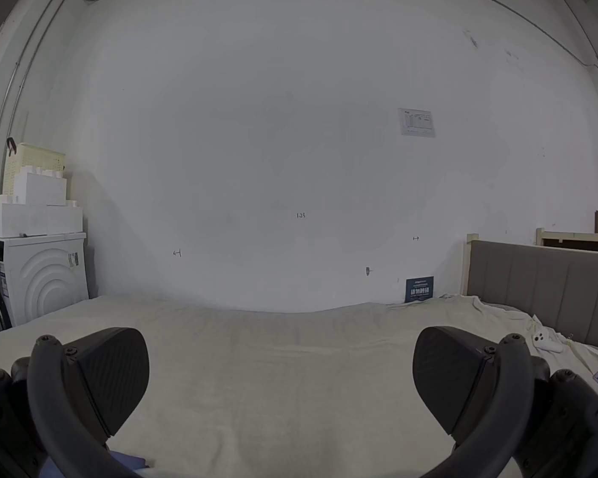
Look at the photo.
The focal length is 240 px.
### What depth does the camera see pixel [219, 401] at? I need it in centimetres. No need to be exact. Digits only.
47

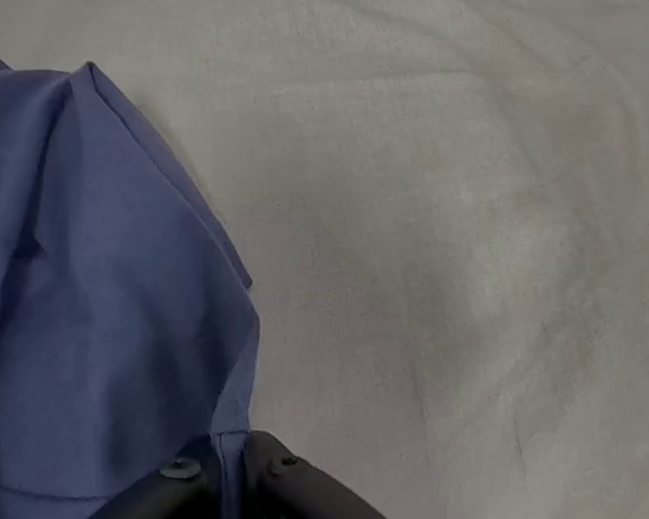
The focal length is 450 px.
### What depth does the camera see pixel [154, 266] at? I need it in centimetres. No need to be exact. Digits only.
13

